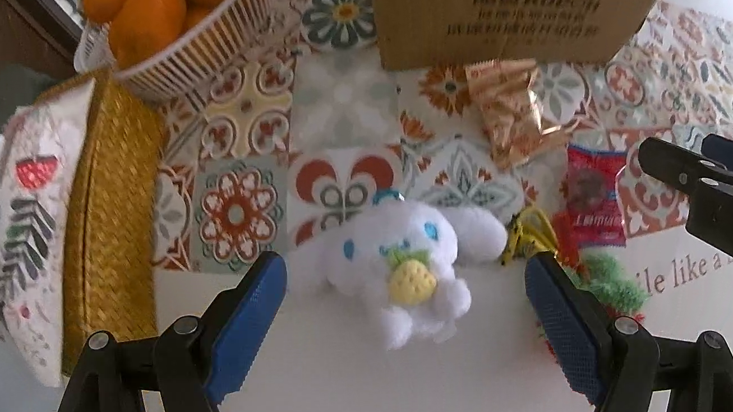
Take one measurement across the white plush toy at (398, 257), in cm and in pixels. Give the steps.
Actual size ≈ 8.7 cm
Edge pixels: (342, 224), (471, 299)
Apparent size = sqrt((471 - 342)^2 + (299 - 224)^2) = 149 px
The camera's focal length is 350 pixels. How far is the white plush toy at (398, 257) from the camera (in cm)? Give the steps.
Depth = focal length * actual size / apparent size = 350 * 8.7 / 149 = 20.4 cm
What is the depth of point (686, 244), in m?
0.236
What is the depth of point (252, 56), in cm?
30.7
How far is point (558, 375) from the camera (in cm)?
20.9
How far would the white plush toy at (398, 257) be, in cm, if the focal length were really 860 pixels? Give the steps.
Depth = focal length * actual size / apparent size = 860 * 8.7 / 149 = 50.2 cm
